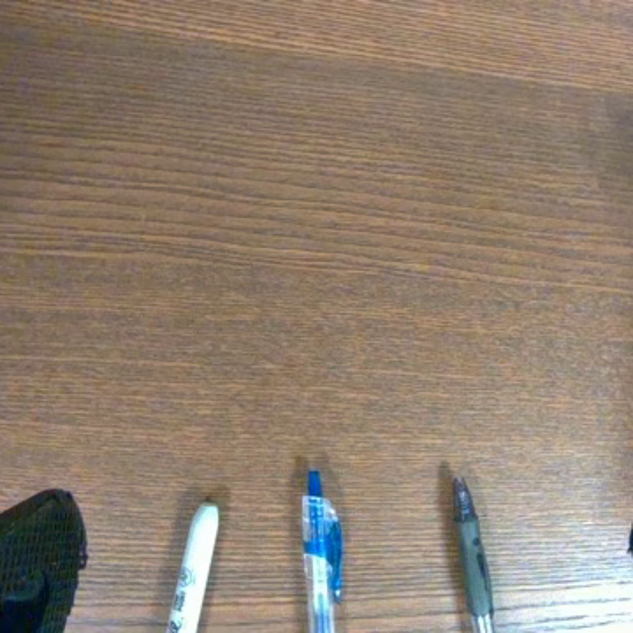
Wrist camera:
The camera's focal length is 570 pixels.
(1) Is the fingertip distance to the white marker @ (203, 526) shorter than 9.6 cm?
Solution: Nope
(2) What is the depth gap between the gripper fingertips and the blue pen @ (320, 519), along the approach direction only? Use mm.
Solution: Approximately 105 mm
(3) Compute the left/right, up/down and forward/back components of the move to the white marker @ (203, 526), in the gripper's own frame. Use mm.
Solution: Left by 66 mm, down by 105 mm, forward by 99 mm
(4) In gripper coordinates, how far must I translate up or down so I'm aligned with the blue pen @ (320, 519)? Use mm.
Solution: Down by 107 mm
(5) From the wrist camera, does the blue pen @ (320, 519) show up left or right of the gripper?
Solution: Left
